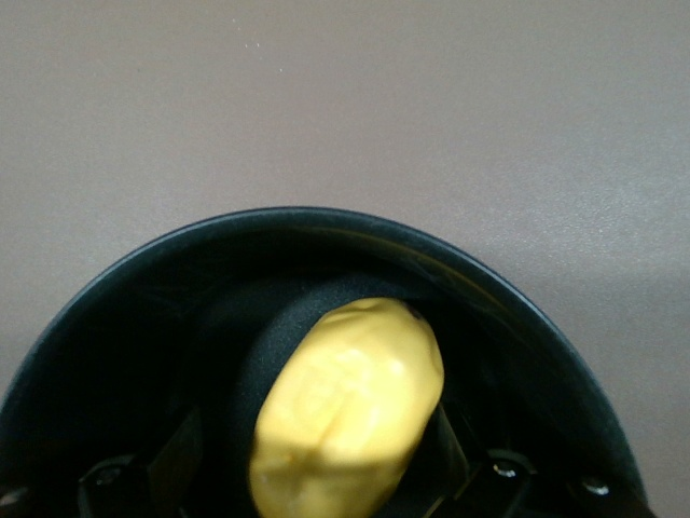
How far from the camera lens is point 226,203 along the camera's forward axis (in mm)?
196

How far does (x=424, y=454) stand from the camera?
168mm

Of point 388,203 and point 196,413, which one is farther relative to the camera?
point 388,203

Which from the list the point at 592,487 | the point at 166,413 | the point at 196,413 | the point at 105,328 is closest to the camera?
the point at 592,487

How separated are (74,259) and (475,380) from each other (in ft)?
0.634

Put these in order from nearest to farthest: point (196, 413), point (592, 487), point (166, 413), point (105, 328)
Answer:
point (592, 487) < point (105, 328) < point (196, 413) < point (166, 413)

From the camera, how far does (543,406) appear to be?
0.127 meters

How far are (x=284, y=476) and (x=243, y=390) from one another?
55 mm

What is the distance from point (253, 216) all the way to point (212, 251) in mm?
26

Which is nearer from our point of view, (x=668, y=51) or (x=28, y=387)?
(x=28, y=387)

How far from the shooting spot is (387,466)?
128mm

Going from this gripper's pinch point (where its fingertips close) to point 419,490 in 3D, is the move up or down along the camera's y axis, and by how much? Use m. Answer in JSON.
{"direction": "down", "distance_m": 0.034}

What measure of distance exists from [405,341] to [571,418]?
0.050 metres

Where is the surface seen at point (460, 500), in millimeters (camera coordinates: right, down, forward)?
(24, 51, 89)

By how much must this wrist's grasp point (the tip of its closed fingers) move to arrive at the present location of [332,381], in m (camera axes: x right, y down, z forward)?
(0.006, -0.022, -0.034)

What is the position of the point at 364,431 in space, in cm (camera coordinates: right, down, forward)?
(0.5, 5.2, 12.6)

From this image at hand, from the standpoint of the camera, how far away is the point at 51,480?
0.123 meters

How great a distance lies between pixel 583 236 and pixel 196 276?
15.9 centimetres

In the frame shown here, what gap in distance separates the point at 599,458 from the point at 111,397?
0.490 feet

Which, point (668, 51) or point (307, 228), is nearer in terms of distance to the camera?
point (307, 228)

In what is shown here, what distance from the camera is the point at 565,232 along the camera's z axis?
181mm

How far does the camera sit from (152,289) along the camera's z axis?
12.7cm

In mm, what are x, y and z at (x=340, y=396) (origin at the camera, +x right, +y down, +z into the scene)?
(-2, 42, 129)

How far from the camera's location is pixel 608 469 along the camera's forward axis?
0.340 ft

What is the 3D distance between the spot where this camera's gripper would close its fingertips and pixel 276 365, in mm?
28

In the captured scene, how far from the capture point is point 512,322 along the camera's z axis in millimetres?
118

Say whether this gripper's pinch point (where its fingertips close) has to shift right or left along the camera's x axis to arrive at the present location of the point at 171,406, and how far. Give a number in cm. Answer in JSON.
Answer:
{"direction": "left", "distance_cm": 6.1}
